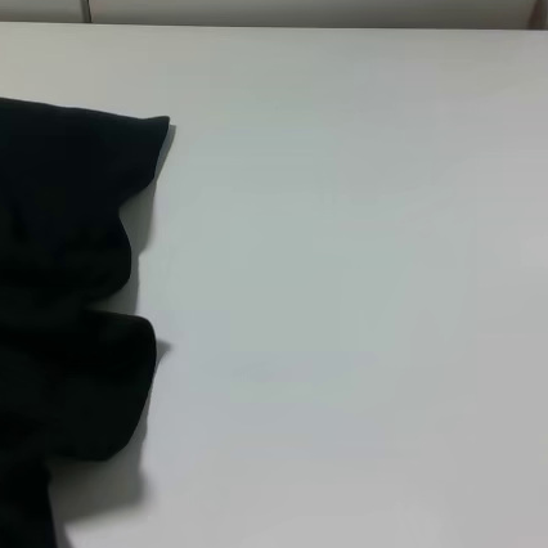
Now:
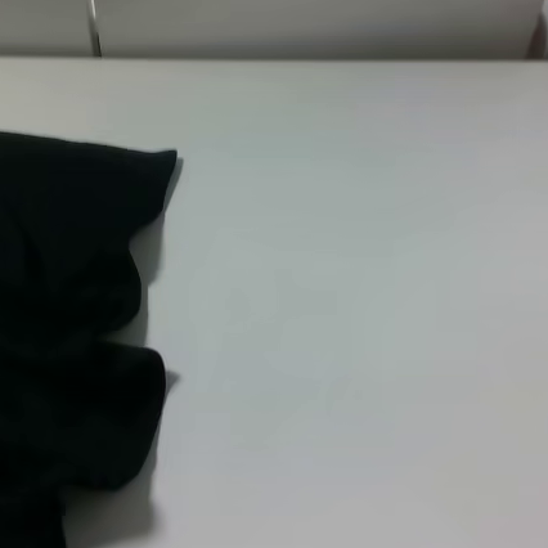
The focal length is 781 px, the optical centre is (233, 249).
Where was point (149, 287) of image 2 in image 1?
[140, 255]
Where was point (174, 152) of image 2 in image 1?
[166, 118]
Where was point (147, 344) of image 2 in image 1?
[137, 312]
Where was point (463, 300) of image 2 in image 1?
[462, 271]
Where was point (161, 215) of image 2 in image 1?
[152, 183]
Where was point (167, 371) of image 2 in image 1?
[158, 340]
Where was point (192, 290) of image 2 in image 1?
[184, 258]
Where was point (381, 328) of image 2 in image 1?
[378, 299]
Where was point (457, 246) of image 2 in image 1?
[456, 216]
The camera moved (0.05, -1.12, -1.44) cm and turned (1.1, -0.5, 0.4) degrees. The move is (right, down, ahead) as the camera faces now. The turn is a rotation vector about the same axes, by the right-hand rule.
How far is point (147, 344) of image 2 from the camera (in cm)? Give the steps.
In image 1: (137, 312)
Lens distortion: small
With the camera's turn undone = (137, 312) rotated by (-1.1, 0.5, -0.4) degrees = (144, 328)
Disparity in y = 328 - 344 = -16 px
Pixels from centre = 328 - 249 = 79 px
Depth = (focal length * move down - pixels from centre * move ahead) / disparity = (781 * (-1.12) - 79 * (-1.44)) / (-16) = (-874.72 - (-113.76)) / (-16) = -760.96 / (-16) = 47.6 cm
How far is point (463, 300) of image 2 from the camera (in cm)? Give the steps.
In image 1: (462, 271)
Lens distortion: small
With the camera's turn undone = (462, 271) rotated by (-1.1, 0.5, -0.4) degrees = (470, 284)
Disparity in y = 284 - 300 = -16 px
Pixels from centre = 284 - 249 = 35 px
Depth = (focal length * move down - pixels from centre * move ahead) / disparity = (781 * (-1.12) - 35 * (-1.44)) / (-16) = (-874.72 - (-50.4)) / (-16) = -824.32 / (-16) = 51.5 cm
